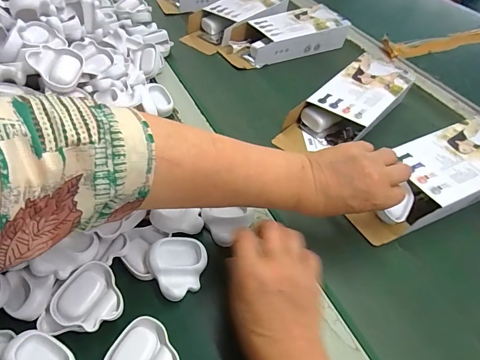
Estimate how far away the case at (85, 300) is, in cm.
33.9
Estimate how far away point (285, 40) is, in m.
0.683
